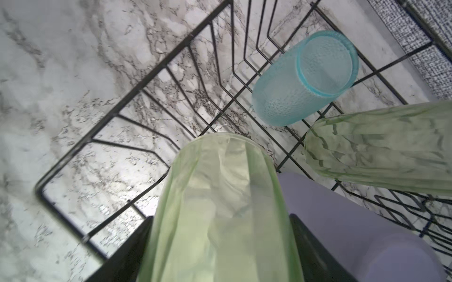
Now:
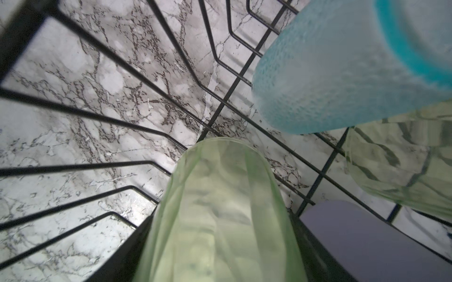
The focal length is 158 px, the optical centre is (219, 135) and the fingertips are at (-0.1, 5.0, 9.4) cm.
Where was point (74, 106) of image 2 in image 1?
[137, 85]
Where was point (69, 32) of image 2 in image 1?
[144, 39]
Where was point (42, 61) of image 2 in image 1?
[124, 53]
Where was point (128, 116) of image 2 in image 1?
[170, 97]
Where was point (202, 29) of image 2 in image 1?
[227, 53]
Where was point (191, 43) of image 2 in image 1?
[218, 60]
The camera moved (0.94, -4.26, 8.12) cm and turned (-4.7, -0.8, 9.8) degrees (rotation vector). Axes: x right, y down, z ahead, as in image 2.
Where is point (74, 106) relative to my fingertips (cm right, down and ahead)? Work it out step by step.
Same point in image 1: (137, 85)
Lens distortion: small
Corrected for the turn = (137, 85) rotated by (4.7, 0.8, -9.8) degrees = (129, 86)
Shift in x = 129 − 74 = 55 px
Pixels from centre = 129 − 219 = -90 px
Depth = (focal length × move right − pixels from centre × move ahead) / shift = (158 × 0.94 − (-90) × 8.12) / 55 = (148.52 − (-730.8)) / 55 = 879.32 / 55 = 16.0 cm
Right of the camera ≈ -14.7 cm
Down from the camera ≈ -2.7 cm
From the fingertips = (right, down, depth) − fingertips = (-14.7, -2.7, 16.0) − (-0.1, 5.0, 9.4) = (-14.6, -7.7, 6.6) cm
Would closing now pinch that exact spot? no
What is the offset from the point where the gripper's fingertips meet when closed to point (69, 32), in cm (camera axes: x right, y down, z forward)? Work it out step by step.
Same point in image 1: (144, 39)
Lens distortion: small
Corrected for the turn = (144, 39) rotated by (4.7, 0.8, -9.8) degrees = (126, 36)
Shift in x = 126 − 69 = 57 px
Pixels from centre = 126 − 219 = -93 px
Depth = (focal length × move right − pixels from centre × move ahead) / shift = (158 × 0.94 − (-93) × 8.12) / 57 = (148.52 − (-755.16)) / 57 = 903.68 / 57 = 15.9 cm
Right of the camera ≈ -15.1 cm
Down from the camera ≈ -9.7 cm
From the fingertips = (right, down, depth) − fingertips = (-15.1, -9.7, 15.9) − (-0.1, 5.0, 9.4) = (-15.0, -14.7, 6.5) cm
Would closing now pinch that exact spot? no
